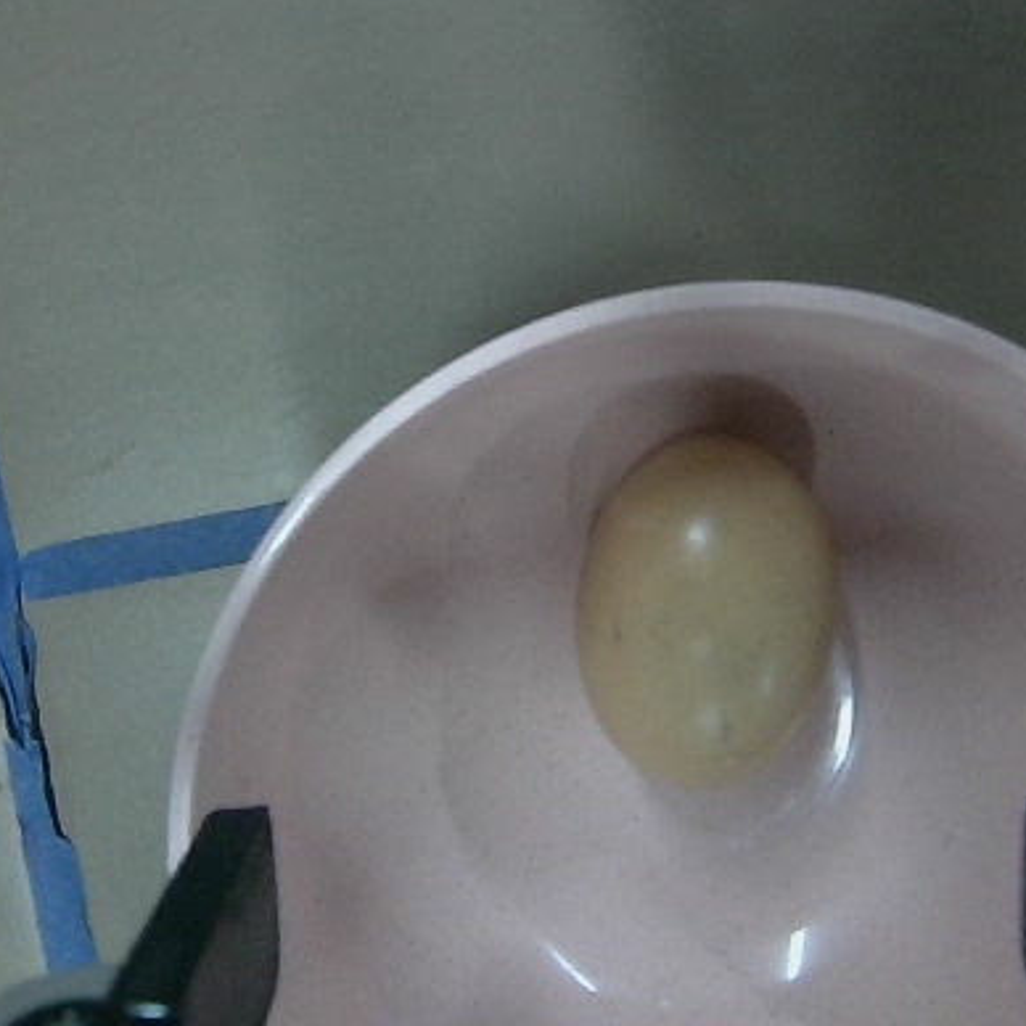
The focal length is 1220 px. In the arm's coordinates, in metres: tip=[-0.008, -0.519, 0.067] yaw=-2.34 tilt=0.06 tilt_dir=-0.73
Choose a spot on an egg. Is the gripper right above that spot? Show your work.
Egg: pixel (710, 601)
Going straight down, the gripper lands at: (622, 744)
Offset right in the picture ≈ 0.015 m
Offset up in the picture ≈ 0.024 m
Picture right, in the arm's axes = (cos(yaw), sin(yaw)) = (cos(-2.34), sin(-2.34)) = (-0.696, -0.718)
Picture up, in the arm's axes = (-sin(yaw), cos(yaw)) = (0.718, -0.696)
Move = offset right × picture right + offset up × picture up = 0.015 × (-0.696, -0.718) + 0.024 × (0.718, -0.696) = (0.007, -0.027) m
Goal = tip + move = (-0.008, -0.519) + (0.007, -0.027) = (-0.001, -0.546) m
Distance to move = √(0.007² + (-0.027)²) = 0.028 m
Lined up (within 0.02 m)? 0.028 ≥ 0.02, so no
